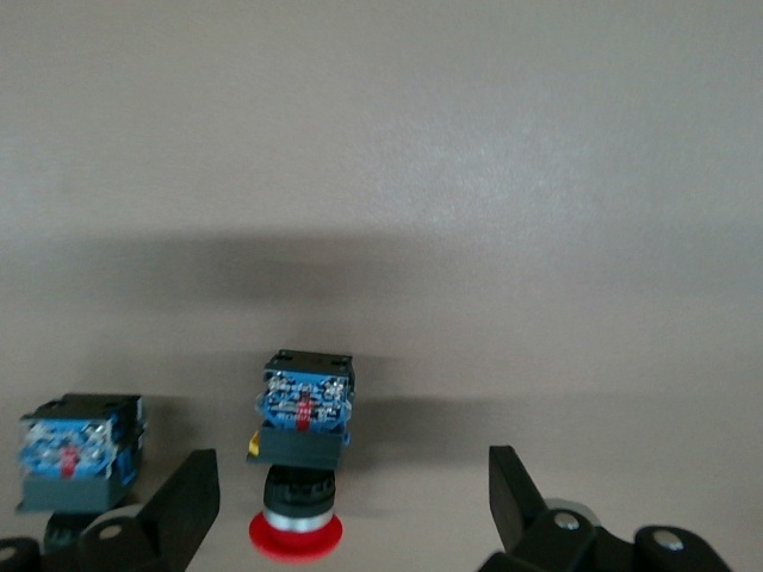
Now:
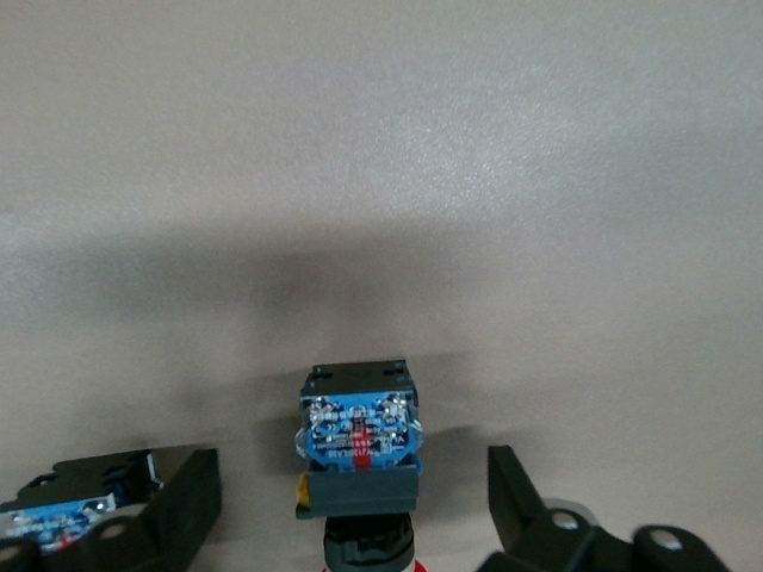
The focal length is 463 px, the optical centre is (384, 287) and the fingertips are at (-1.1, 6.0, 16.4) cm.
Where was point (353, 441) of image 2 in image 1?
[298, 409]
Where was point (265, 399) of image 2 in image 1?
[237, 367]
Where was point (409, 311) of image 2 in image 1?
[361, 320]
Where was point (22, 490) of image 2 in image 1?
[39, 408]
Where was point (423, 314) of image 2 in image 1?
[373, 324]
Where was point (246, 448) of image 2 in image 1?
[216, 401]
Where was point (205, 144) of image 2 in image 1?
[224, 167]
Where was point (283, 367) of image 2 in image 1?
[256, 346]
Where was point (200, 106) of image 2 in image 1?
[224, 138]
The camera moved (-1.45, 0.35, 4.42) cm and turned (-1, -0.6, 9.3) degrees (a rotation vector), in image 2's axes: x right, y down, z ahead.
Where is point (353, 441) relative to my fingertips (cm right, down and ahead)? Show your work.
In image 1: (298, 409)
Lens distortion: small
Corrected for the turn = (298, 409) rotated by (1, 0.6, -9.3) degrees = (323, 412)
Disparity in x = 323 - 353 = -30 px
Pixels from centre = 323 - 384 = -61 px
Depth = (focal length * move right - pixels from centre * move ahead) / disparity = (463 * (-1.45) - (-61) * 4.42) / (-30) = (-671.35 - (-269.62)) / (-30) = -401.73 / (-30) = 13.4 cm
Right of the camera = (x - centre x) * depth / focal length = (353 - 384) * 13.4 / 463 = -0.9 cm
Down from the camera = (y - centre y) * depth / focal length = (441 - 287) * 13.4 / 463 = 4.5 cm
Offset = (right, down, depth) - fingertips = (-0.9, 4.5, 13.4) - (-1.1, 6.0, 16.4) = (0.2, -1.5, -3.0) cm
Would closing now pinch that exact spot? no
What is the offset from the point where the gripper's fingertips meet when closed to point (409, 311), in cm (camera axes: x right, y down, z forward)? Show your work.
In image 1: (361, 320)
Lens distortion: small
Corrected for the turn = (361, 320) rotated by (1, 0.6, -9.3) degrees = (371, 315)
Disparity in x = 371 - 409 = -38 px
Pixels from centre = 371 - 384 = -13 px
Depth = (focal length * move right - pixels from centre * move ahead) / disparity = (463 * (-1.45) - (-13) * 4.42) / (-38) = (-671.35 - (-57.46)) / (-38) = -613.89 / (-38) = 16.2 cm
Right of the camera = (x - centre x) * depth / focal length = (409 - 384) * 16.2 / 463 = 0.9 cm
Down from the camera = (y - centre y) * depth / focal length = (311 - 287) * 16.2 / 463 = 0.8 cm
Offset = (right, down, depth) - fingertips = (0.9, 0.8, 16.2) - (-1.1, 6.0, 16.4) = (2.0, -5.2, -0.2) cm
Would closing now pinch that exact spot? no
